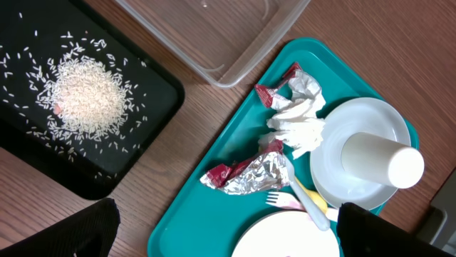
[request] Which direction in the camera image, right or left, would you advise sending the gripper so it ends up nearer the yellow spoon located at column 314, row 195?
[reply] right
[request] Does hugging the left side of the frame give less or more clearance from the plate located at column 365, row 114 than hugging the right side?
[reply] more
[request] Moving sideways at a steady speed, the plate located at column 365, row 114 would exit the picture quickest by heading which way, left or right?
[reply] right
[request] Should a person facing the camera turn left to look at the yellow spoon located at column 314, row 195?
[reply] yes
